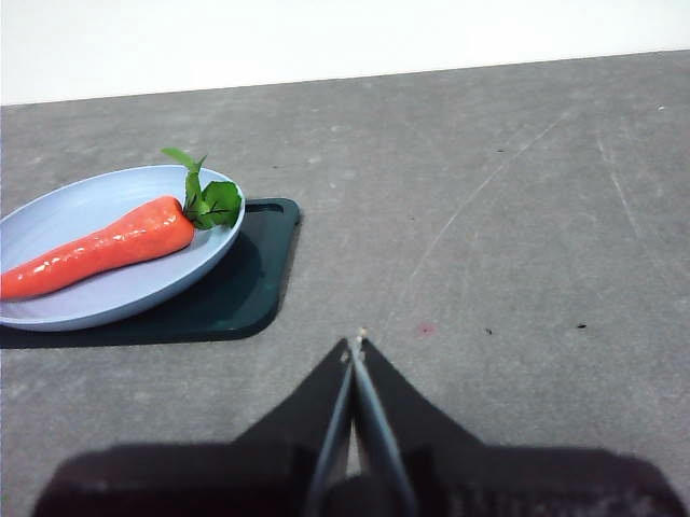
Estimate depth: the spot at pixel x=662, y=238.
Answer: 337 millimetres
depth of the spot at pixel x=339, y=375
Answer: 104 millimetres
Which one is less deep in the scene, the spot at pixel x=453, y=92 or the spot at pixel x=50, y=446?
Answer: the spot at pixel x=50, y=446
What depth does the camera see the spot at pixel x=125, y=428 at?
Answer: 255 millimetres
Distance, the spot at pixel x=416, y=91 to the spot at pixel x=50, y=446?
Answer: 560 millimetres
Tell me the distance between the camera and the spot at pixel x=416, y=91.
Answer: 645 millimetres
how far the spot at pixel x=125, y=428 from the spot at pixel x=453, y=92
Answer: 539 millimetres
